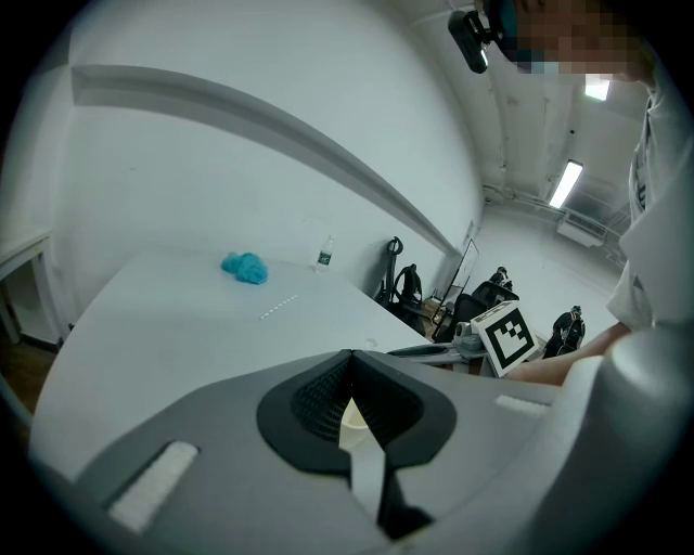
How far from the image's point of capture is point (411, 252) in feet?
6.53

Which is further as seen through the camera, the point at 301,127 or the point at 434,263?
the point at 434,263

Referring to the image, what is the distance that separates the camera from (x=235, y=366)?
0.796ft

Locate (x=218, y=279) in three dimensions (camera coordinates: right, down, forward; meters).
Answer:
(-0.444, 0.012, 0.474)

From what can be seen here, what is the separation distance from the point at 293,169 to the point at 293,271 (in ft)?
1.93

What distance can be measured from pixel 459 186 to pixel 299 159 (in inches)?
88.29

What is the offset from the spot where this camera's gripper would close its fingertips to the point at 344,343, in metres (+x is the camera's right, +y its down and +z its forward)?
(-0.020, 0.133, 0.323)

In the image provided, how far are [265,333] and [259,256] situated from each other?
70.3 cm

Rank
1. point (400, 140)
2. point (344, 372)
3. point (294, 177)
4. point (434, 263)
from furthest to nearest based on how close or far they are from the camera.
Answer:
point (434, 263), point (400, 140), point (294, 177), point (344, 372)

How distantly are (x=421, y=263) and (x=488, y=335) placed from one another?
2.36 metres

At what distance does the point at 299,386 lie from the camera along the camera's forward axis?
0.06 metres

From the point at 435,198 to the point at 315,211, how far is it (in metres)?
1.41

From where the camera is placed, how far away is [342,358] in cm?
9.6

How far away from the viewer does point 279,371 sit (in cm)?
7.5

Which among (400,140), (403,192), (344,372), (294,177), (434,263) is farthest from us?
(434,263)

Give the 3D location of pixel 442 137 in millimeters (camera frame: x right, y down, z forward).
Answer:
(1002, -1476, 1284)

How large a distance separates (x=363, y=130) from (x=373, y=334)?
44.77 inches

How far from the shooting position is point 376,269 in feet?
5.54

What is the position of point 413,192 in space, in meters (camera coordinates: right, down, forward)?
(0.591, -0.759, 1.338)

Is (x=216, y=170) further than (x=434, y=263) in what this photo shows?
No

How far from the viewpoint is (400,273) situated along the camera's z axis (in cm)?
155.0

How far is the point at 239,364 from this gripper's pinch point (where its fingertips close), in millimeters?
278

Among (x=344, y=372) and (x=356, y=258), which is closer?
(x=344, y=372)

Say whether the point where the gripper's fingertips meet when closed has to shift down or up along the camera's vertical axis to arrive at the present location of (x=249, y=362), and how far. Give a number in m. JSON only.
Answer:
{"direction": "down", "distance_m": 0.114}

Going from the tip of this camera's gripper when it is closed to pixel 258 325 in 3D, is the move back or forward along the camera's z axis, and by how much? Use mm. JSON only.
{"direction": "forward", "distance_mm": 260}

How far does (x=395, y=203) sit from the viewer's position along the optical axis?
4.683ft

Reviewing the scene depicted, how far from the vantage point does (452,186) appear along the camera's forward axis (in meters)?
1.78
